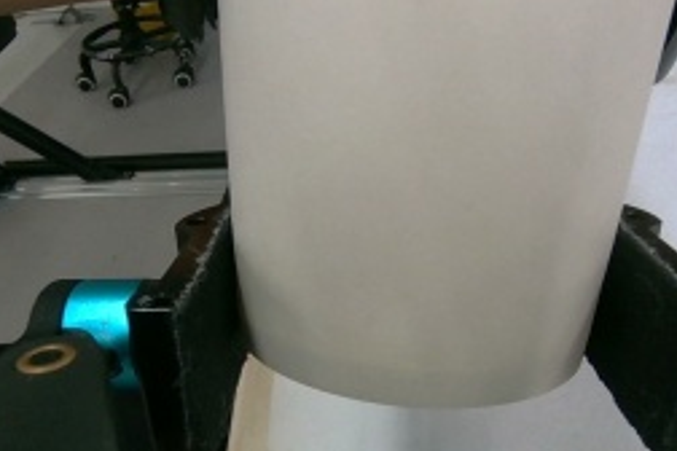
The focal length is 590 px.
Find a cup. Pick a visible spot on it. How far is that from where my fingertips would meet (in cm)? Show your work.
Where the fingertips would meet: at (411, 309), depth: about 11.2 cm
Cup: at (428, 157), depth: about 7.1 cm
Forward = object depth - fingertip depth = 7.1 - 11.2 = -4.1 cm
Right of the fingertips: about -0.1 cm
Down from the fingertips: about -2.1 cm
Distance = sqrt(forward^2 + right^2 + down^2) = sqrt((-4.1)^2 + (-0.1)^2 + (-2.1)^2) = 4.6 cm
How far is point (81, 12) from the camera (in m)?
2.535
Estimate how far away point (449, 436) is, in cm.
19.3
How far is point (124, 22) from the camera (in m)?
2.066
